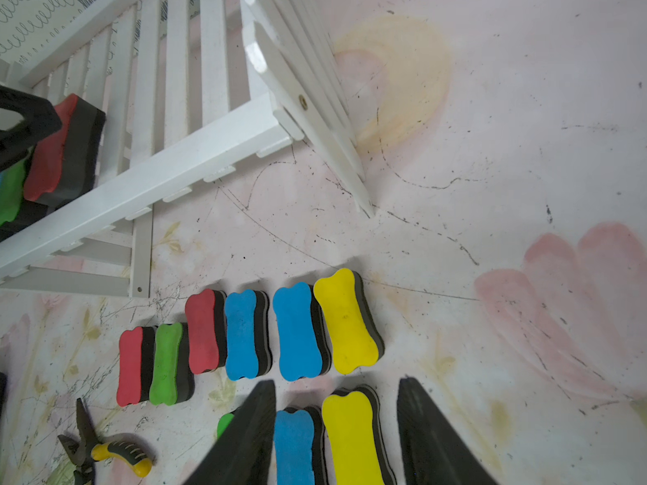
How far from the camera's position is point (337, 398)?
207mm

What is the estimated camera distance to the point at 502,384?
182 millimetres

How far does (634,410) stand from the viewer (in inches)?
6.06

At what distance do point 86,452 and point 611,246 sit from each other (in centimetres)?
50.6

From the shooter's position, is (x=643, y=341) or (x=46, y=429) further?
(x=46, y=429)

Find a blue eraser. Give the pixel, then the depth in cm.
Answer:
(294, 447), 21.2 cm

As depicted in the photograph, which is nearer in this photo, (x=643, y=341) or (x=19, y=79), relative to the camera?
(x=643, y=341)

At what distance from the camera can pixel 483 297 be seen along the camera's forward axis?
197 mm

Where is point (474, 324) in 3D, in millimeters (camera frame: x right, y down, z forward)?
(109, 55, 196)

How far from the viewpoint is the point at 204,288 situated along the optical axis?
1.016 feet

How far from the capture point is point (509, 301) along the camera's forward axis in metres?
0.190

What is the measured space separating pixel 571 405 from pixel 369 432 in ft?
0.414

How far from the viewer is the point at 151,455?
0.290 meters

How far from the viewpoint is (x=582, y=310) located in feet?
0.566

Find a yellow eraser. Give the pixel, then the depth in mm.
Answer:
[348, 439], 197 mm

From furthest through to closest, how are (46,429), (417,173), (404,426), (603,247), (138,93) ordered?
(46,429) → (417,173) → (138,93) → (603,247) → (404,426)

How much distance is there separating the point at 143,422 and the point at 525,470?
0.346 m

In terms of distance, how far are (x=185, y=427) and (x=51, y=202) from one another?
0.220 metres

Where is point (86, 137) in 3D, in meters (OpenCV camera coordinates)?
(-0.163, -0.068, 0.195)
